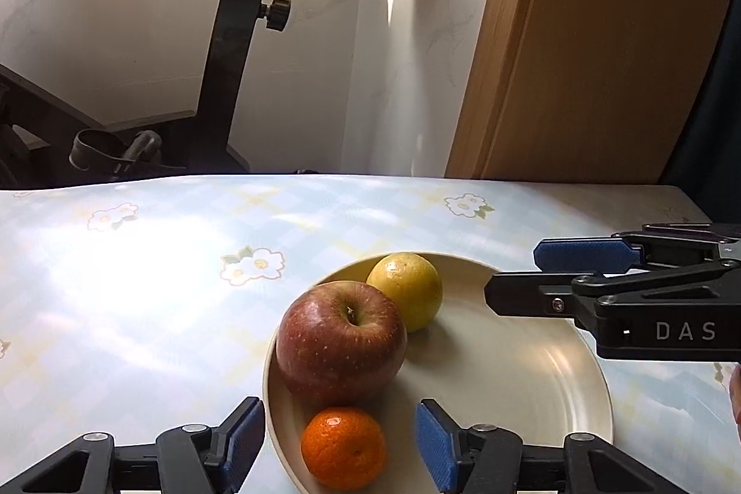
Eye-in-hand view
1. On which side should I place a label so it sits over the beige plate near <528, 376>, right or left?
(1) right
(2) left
(1) right
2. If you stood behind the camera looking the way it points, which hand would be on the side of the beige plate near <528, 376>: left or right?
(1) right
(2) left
(1) right
